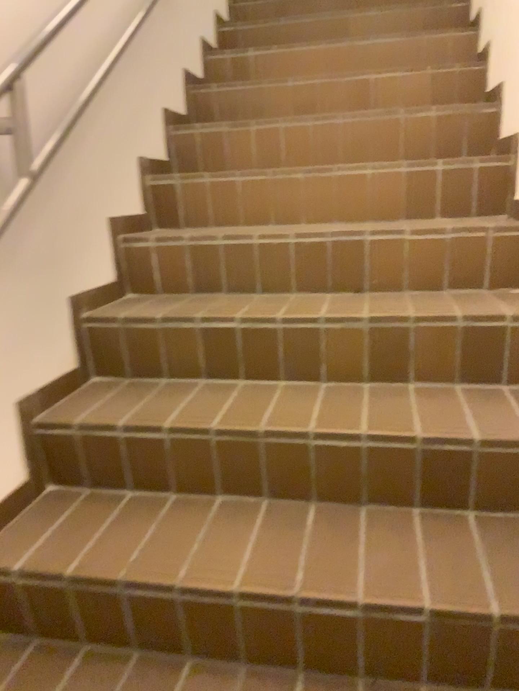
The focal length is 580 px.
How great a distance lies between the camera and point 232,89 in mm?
2520

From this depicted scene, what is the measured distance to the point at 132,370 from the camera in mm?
1546

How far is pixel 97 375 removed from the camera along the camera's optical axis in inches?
61.7

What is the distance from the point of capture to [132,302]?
165 cm

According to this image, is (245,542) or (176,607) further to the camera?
(245,542)

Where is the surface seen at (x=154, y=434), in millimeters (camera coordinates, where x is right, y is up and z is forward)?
(-226, -210, 1256)

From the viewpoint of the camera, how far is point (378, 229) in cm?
162

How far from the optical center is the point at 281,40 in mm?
2836

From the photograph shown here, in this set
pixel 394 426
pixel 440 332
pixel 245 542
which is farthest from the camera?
pixel 440 332

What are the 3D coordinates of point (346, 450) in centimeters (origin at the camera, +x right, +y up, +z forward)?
(18, -23, 118)

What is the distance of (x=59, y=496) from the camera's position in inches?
52.4

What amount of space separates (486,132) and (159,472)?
1592 millimetres

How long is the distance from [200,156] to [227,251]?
0.65 meters

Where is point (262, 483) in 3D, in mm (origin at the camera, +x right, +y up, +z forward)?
(8, -315, 1255)

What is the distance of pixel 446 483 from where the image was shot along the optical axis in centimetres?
118

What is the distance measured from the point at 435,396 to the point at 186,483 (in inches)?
23.9

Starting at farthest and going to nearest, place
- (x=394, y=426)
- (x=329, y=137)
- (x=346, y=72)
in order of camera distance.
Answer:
(x=346, y=72) > (x=329, y=137) > (x=394, y=426)

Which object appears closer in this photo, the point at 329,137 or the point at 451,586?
the point at 451,586

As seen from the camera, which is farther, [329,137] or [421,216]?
[329,137]

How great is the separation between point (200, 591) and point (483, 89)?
193cm

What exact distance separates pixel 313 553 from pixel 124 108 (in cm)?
150

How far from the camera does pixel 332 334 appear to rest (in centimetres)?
141

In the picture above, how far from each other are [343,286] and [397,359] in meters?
0.34
